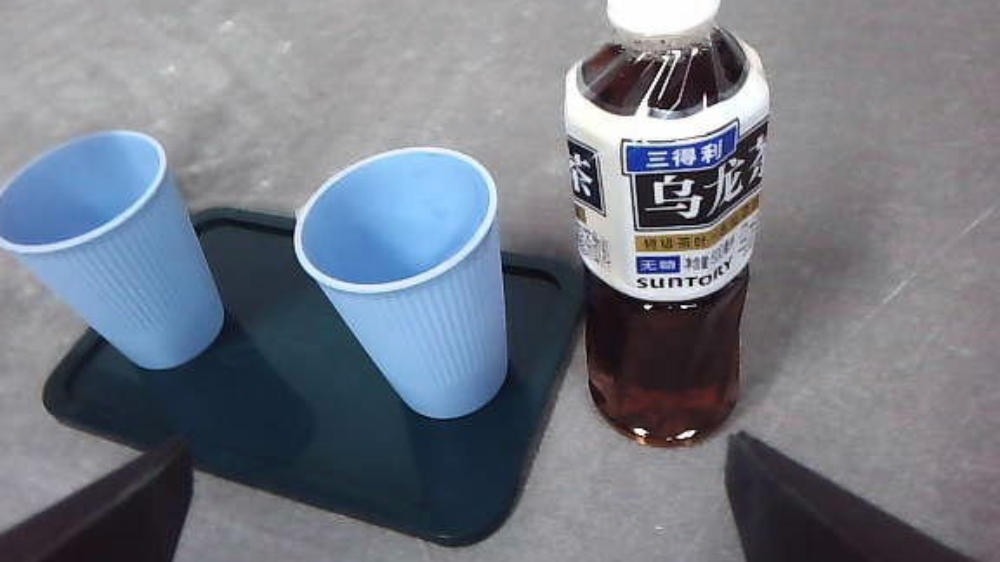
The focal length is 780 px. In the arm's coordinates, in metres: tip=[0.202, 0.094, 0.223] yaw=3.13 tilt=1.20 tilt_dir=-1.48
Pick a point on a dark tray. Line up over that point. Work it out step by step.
Dark tray: at (283, 410)
Spot straight below the gripper: below the picture
Gap right in the picture ≈ -0.133 m
Gap up in the picture ≈ 0.164 m
Picture right, in the arm's axes = (cos(yaw), sin(yaw)) = (cos(3.13), sin(3.13)) = (-1.000, 0.012)
Picture up, in the arm's axes = (-sin(yaw), cos(yaw)) = (-0.012, -1.000)
Move = gap right × picture right + gap up × picture up = -0.133 × (-1.000, 0.012) + 0.164 × (-0.012, -1.000) = (0.131, -0.166) m
New position = tip + move = (0.202, 0.094) + (0.131, -0.166) = (0.333, -0.072) m
Distance to move = √(0.131² + (-0.166)²) = 0.211 m
Lined up already (within 0.02 m)? 0.211 ≥ 0.02, so no
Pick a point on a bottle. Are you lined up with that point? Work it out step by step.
Bottle: at (665, 110)
Spot straight below the gripper: below the picture
Gap right in the picture ≈ 0.053 m
Gap up in the picture ≈ 0.121 m
Picture right, in the arm's axes = (cos(yaw), sin(yaw)) = (cos(3.13), sin(3.13)) = (-1.000, 0.012)
Picture up, in the arm's axes = (-sin(yaw), cos(yaw)) = (-0.012, -1.000)
Move = gap right × picture right + gap up × picture up = 0.053 × (-1.000, 0.012) + 0.121 × (-0.012, -1.000) = (-0.054, -0.120) m
New position = tip + move = (0.202, 0.094) + (-0.054, -0.120) = (0.148, -0.026) m
Distance to move = √((-0.054)² + (-0.120)²) = 0.132 m
Lined up (within 0.02 m)? 0.132 ≥ 0.02, so no
